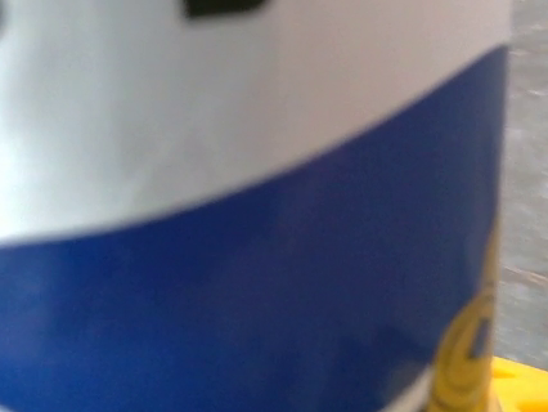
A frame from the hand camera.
Question: Report the depth value at pixel (519, 23). Round it. Answer in a sentence.
Answer: The range from the camera to pixel (519, 23) is 36 centimeters.

Question: Could you estimate how far pixel (547, 361) is from the camera? Round it. Answer in a sentence.
Answer: Pixel (547, 361) lies at roughly 24 centimeters from the camera.

Question: Estimate the distance between the camera and pixel (547, 77). Round it. Answer in a sentence.
Answer: Pixel (547, 77) is at a depth of 32 centimeters.

Question: Are the camera and pixel (257, 220) less than 10 centimeters apart? (yes/no)
Answer: Yes

